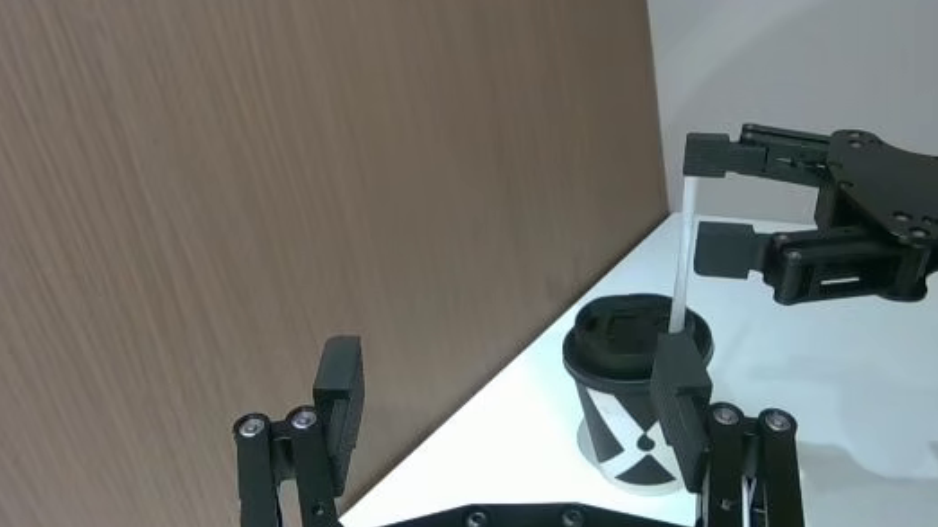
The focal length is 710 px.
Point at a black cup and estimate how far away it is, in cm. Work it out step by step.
Position in the image: (611, 344)
Opposite edges: (615, 295), (623, 485)
Apparent span = √((623 - 615)² + (485 - 295)²) = 190 px
Actual span ≈ 11.9 cm
Distance from the camera = focal length · actual span / apparent span = 710 · 11.9 / 190 = 44.5 cm
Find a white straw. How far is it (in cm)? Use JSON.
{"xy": [678, 308], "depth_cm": 40.8}
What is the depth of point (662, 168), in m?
0.827
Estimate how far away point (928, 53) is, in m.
0.629
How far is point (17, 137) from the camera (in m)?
0.307
